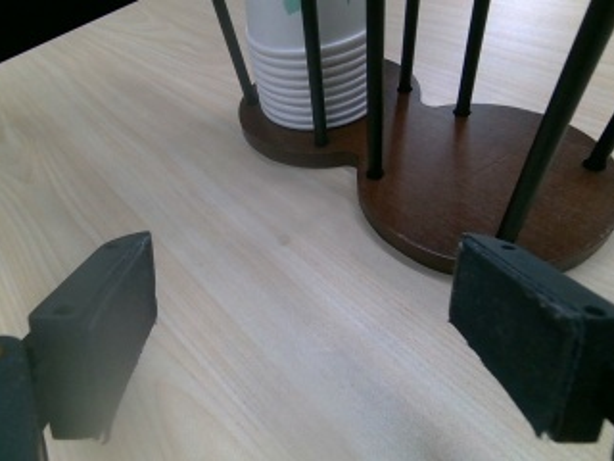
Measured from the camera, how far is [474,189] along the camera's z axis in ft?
0.61

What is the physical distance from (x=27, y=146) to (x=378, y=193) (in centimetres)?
25.2

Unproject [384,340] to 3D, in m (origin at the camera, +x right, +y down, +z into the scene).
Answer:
(0.028, 0.041, 0.157)

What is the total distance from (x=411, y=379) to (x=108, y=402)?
0.11 metres

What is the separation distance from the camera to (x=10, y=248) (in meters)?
0.21

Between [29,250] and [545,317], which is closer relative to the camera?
[545,317]

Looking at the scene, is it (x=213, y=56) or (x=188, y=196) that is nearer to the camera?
(x=188, y=196)

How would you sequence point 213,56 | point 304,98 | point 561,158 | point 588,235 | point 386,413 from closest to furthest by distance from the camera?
point 386,413 < point 588,235 < point 561,158 < point 304,98 < point 213,56

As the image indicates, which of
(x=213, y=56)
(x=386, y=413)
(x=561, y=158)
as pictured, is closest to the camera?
(x=386, y=413)

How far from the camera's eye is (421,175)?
19.7 cm

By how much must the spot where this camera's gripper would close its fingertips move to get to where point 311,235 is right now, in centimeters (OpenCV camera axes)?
(0.4, -0.6, 8.2)

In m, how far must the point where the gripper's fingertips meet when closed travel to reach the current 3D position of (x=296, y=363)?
0.06

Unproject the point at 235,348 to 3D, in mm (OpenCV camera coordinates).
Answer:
(-28, 46, 160)

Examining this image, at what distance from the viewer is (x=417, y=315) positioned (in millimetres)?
162

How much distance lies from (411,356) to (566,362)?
87 mm

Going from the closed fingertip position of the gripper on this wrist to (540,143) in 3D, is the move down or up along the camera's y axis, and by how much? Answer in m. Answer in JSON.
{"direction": "up", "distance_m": 0.033}

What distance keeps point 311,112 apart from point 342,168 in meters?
0.03

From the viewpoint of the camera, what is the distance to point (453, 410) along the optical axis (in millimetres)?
139

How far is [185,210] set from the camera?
216 mm

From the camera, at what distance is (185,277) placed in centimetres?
18.6

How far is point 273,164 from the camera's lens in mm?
232

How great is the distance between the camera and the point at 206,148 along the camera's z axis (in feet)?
0.82

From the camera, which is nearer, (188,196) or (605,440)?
(605,440)

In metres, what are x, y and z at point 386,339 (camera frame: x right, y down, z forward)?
(0.029, 0.040, 0.157)

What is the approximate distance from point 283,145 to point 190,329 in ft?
0.36

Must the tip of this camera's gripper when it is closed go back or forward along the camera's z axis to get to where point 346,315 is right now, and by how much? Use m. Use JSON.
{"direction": "forward", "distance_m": 0.052}

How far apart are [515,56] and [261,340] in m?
0.24
